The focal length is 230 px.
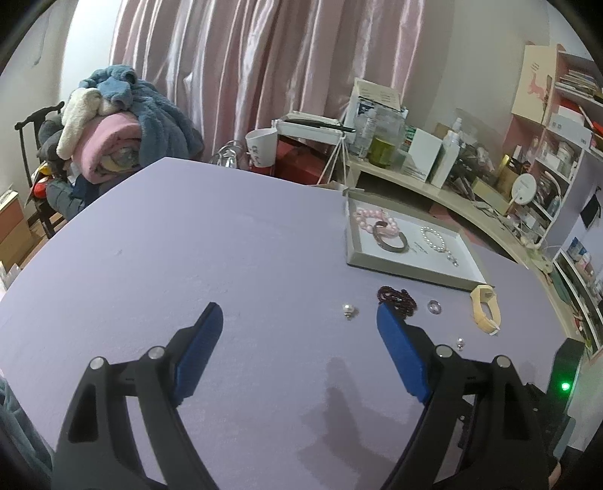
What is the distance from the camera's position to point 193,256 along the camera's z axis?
10.81 inches

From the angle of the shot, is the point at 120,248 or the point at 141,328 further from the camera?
the point at 120,248

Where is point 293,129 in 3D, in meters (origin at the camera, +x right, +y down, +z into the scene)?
(-0.023, -0.354, 0.642)

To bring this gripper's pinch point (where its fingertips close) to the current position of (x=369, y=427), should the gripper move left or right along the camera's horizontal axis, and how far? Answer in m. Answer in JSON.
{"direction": "right", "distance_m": 0.063}

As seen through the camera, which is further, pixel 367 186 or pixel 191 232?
pixel 367 186

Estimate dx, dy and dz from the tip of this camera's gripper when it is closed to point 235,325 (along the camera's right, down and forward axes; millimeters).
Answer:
(-65, 45, 86)

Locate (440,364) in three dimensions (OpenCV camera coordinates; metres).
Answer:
(0.050, 0.042, 0.064)

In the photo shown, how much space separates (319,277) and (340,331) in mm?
78

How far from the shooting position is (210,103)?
2.963ft

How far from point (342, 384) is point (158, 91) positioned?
140.7cm

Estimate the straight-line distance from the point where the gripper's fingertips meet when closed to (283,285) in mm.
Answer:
142

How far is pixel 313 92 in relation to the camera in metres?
0.848

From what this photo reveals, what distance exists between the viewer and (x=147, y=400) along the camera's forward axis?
4.5cm

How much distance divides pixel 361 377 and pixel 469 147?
3.775 feet

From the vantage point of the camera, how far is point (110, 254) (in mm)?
239

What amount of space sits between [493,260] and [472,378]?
580 millimetres

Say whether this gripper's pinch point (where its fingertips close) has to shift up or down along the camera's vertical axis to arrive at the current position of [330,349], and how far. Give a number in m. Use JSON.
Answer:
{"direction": "down", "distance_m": 0.069}

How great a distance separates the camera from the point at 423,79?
77.6 centimetres

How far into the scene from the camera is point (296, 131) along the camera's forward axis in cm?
64.4

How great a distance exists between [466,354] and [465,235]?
12.18 inches

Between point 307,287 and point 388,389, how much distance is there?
0.494ft

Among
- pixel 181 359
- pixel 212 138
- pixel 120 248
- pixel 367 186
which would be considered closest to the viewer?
pixel 181 359

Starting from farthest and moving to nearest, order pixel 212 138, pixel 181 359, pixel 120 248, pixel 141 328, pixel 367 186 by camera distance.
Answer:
pixel 212 138 → pixel 367 186 → pixel 120 248 → pixel 141 328 → pixel 181 359

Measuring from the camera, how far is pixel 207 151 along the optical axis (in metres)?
1.060

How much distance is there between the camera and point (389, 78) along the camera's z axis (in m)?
0.813

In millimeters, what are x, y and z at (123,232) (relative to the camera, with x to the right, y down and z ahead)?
(-268, -21, 274)

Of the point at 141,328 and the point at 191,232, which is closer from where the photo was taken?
the point at 141,328
